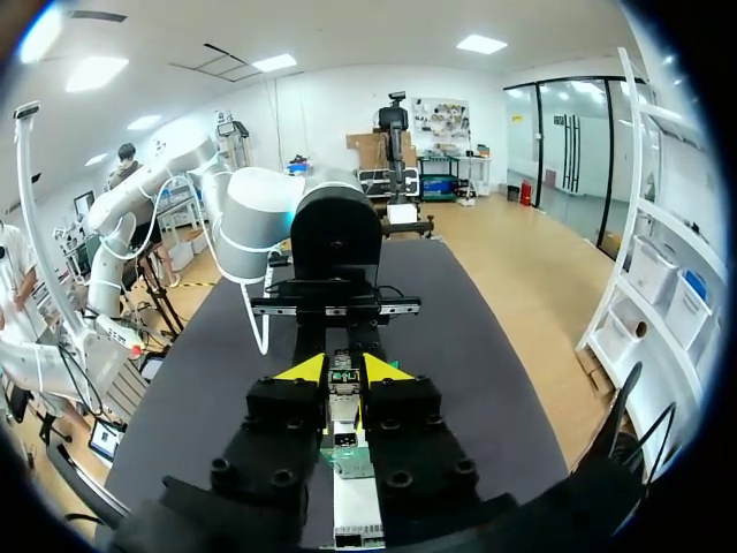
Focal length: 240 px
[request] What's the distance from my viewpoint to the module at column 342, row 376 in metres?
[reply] About 0.11m
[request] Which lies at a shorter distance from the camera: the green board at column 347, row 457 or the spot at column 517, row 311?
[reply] The green board at column 347, row 457
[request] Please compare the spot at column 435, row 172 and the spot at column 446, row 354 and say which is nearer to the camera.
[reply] The spot at column 446, row 354
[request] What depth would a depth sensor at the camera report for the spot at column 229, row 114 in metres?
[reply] About 3.33m
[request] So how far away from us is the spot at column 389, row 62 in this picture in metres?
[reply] About 2.91m
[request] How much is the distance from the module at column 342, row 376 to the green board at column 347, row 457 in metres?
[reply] About 0.09m
